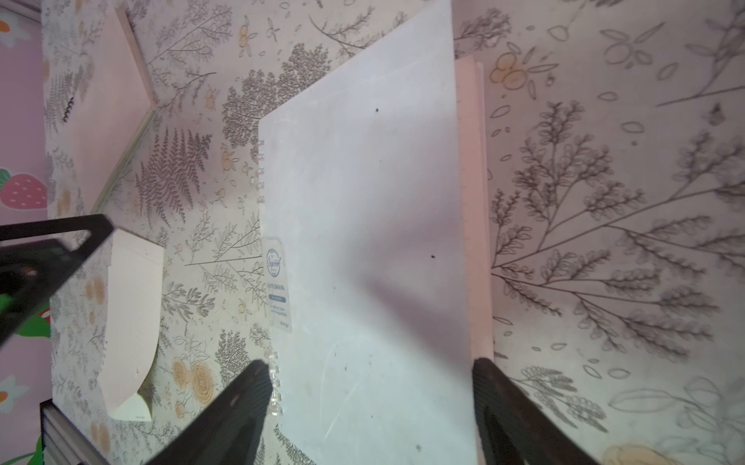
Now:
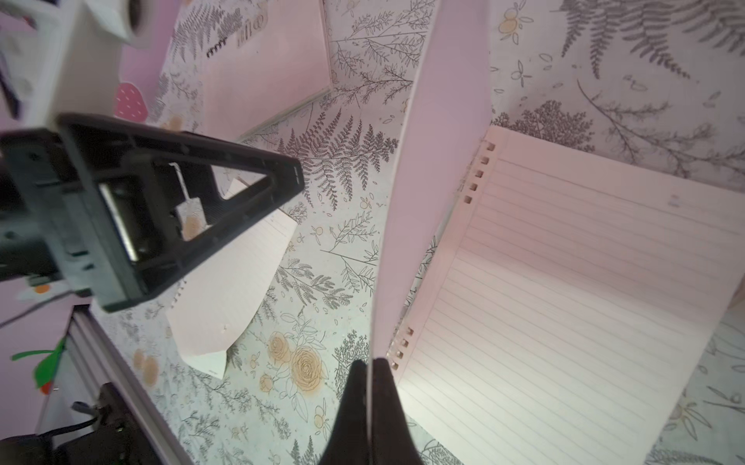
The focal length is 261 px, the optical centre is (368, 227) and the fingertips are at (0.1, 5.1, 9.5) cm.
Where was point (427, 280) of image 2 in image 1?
[258, 257]
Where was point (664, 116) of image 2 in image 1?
[371, 20]
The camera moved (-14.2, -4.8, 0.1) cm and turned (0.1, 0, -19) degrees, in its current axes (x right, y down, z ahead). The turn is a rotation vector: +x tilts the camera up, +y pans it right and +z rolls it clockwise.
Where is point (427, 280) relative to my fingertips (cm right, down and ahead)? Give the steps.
Same point in image 1: (258, 257)
Lens distortion: small
Without the rotation = (258, 257) rotated by (-0.1, 0, 19) degrees = (254, 220)
Disparity in x = 254 − 427 = -173 px
Pixels from centre = 254 − 368 = -114 px
Depth = (focal length × move right − pixels from centre × move ahead) / disparity = (261 × (-14.2) − (-114) × 0.1) / (-173) = (-3706.2 − (-11.4)) / (-173) = -3694.8 / (-173) = 21.4 cm
Right of the camera ≈ 4.9 cm
Down from the camera ≈ 4.0 cm
Offset = (right, down, depth) − fingertips = (4.9, 4.0, 21.4) − (0.1, 5.1, 9.5) = (4.8, -1.1, 11.9) cm
Is that point where the fingertips would close? no
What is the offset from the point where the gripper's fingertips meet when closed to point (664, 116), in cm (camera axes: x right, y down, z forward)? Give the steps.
Same point in image 1: (371, 20)
Lens distortion: small
Without the rotation = (371, 20) rotated by (-0.1, 0, 19) degrees = (438, 33)
Disparity in x = 438 − 664 = -226 px
Pixels from centre = 438 − 368 = 70 px
Depth = (focal length × move right − pixels from centre × move ahead) / disparity = (261 × (-14.2) − 70 × 0.1) / (-226) = (-3706.2 − 7) / (-226) = -3713.2 / (-226) = 16.4 cm
Right of the camera ≈ 18.7 cm
Down from the camera ≈ -6.6 cm
Offset = (right, down, depth) − fingertips = (18.7, -6.6, 16.4) − (0.1, 5.1, 9.5) = (18.6, -11.7, 6.9) cm
Is that point where the fingertips would close? no
